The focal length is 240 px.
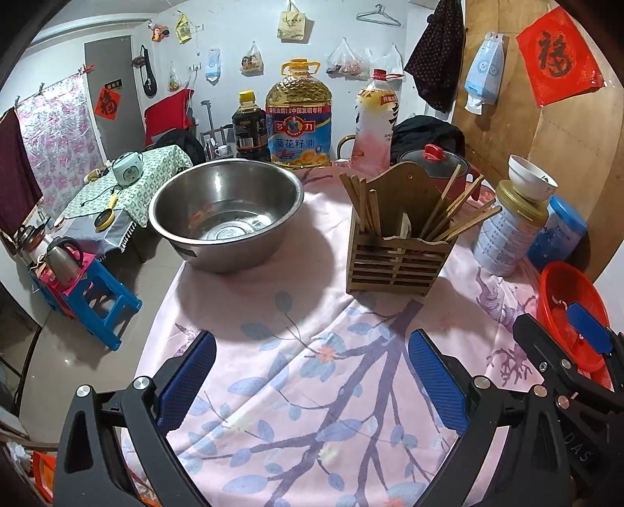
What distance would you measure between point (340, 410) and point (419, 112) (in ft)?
7.163

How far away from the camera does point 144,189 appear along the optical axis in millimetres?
1246

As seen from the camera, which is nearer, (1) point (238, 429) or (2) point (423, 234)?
(1) point (238, 429)

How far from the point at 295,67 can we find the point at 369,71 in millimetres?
2002

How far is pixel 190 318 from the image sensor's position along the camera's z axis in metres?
0.338

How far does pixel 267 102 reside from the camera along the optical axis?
18.90 inches

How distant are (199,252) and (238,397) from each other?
0.208m

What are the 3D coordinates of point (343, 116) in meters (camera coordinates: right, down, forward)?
(0.323, -1.573, 2.180)

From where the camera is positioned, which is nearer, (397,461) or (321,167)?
(397,461)

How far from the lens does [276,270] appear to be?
16.12 inches

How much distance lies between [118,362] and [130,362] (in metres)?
0.104

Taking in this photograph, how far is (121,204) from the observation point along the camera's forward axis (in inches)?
43.22

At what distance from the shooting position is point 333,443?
228 millimetres

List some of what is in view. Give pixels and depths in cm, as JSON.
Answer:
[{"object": "oil jug", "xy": [298, 117], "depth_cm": 47.9}, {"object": "wooden slatted utensil holder", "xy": [395, 254], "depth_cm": 31.4}, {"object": "pink floral tablecloth", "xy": [304, 350], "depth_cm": 31.4}, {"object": "steel bowl", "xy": [228, 213], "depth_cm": 49.2}]

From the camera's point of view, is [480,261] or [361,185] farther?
[480,261]

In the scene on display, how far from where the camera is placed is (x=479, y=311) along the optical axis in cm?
34.8

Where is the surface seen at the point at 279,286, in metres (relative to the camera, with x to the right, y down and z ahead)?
(-0.056, 0.034, 0.388)

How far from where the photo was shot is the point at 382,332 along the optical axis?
0.333 metres
